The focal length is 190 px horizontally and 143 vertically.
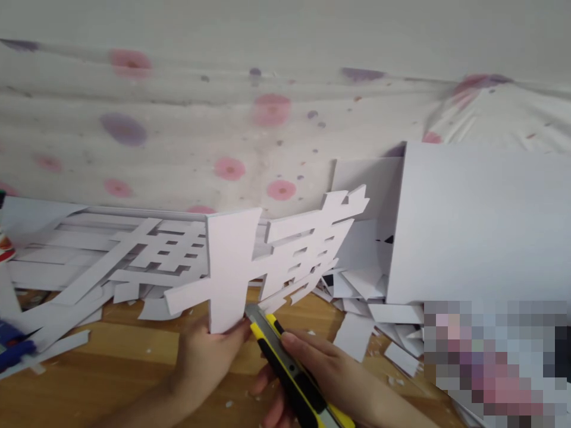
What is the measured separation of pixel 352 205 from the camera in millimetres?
257

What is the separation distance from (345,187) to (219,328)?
43.7 centimetres

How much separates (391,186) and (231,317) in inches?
19.12

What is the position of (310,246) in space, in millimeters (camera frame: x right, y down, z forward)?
(30, 55, 240)

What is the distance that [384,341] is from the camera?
340 mm

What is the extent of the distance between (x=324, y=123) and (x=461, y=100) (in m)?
0.236

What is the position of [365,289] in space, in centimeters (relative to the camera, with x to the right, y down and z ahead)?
(16.2, 20.3, 40.1)

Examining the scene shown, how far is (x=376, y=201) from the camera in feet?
1.689

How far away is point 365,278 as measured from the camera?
42.5cm

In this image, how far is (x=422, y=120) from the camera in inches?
15.24

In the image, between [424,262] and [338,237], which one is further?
[424,262]

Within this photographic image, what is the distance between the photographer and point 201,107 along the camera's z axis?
0.365 m

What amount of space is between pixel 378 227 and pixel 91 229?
0.745 m

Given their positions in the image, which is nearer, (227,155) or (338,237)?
(338,237)

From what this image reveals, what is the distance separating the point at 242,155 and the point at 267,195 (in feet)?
0.470

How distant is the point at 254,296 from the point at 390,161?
0.451 metres

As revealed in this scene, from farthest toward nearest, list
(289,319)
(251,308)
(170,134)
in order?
(170,134), (289,319), (251,308)

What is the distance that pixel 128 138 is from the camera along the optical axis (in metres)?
0.400

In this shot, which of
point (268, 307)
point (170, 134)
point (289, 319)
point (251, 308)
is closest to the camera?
point (251, 308)

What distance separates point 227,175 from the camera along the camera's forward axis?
1.528ft

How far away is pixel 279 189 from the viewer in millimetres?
487

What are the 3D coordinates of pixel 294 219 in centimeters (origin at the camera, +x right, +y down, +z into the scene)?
(0.8, 0.7, 18.1)
